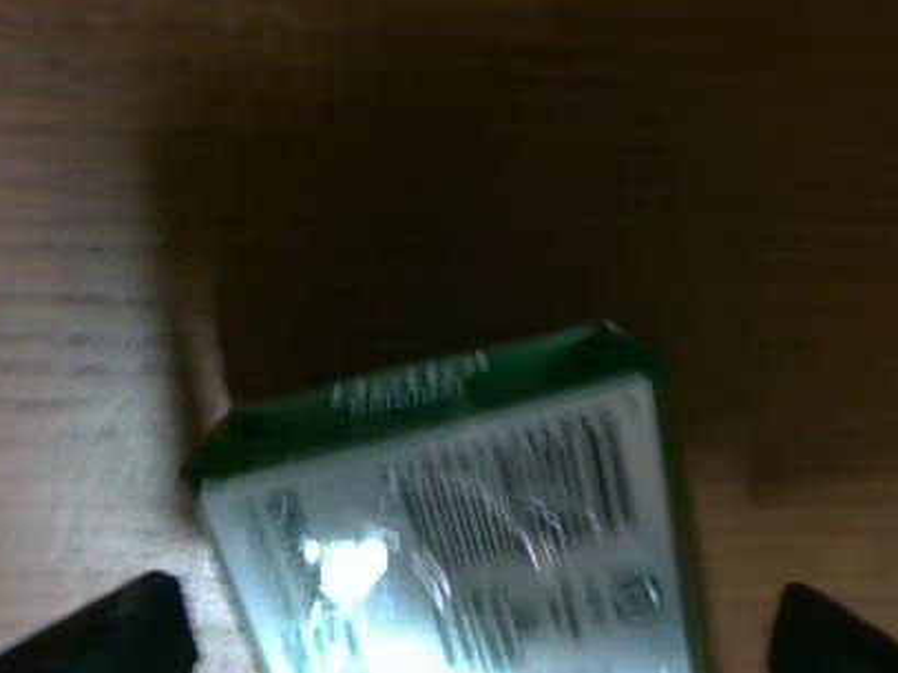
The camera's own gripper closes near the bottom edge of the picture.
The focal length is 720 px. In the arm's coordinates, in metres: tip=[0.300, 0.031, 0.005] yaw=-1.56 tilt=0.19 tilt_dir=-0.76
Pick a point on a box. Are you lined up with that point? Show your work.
Box: pixel (443, 499)
Going straight down, the gripper lands at: (467, 641)
Offset right in the image ≈ -0.004 m
Offset up in the image ≈ 0.025 m
Image right, in the arm's axes = (cos(yaw), sin(yaw)) = (cos(-1.56), sin(-1.56)) = (0.011, -1.000)
Image up, in the arm's axes = (-sin(yaw), cos(yaw)) = (1.000, 0.011)
Move = offset right × image right + offset up × image up = -0.004 × (0.011, -1.000) + 0.025 × (1.000, 0.011) = (0.025, 0.004) m
Target = tip + move = (0.300, 0.031) + (0.025, 0.004) = (0.325, 0.035) m
Length of the move = √(0.025² + 0.004²) = 0.025 m
Lined up (within 0.02 m)? 0.025 ≥ 0.02, so no
